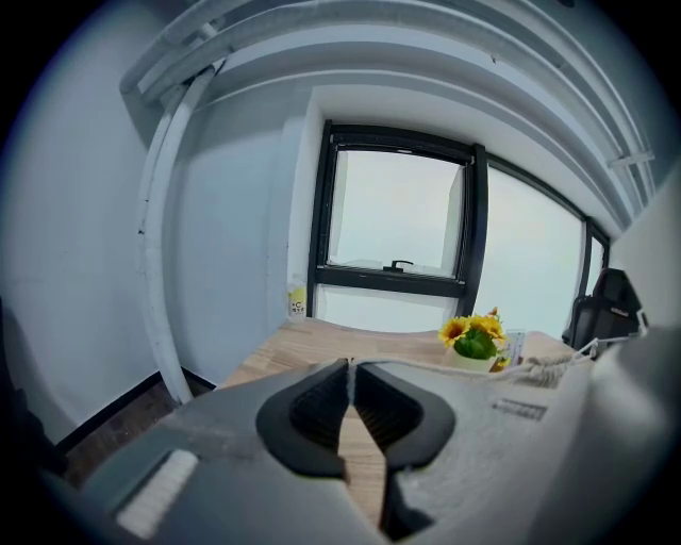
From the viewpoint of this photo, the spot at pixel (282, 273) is 58.3 centimetres away.
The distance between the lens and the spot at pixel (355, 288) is 90.4 centimetres.
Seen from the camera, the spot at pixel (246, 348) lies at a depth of 69.2 centimetres.
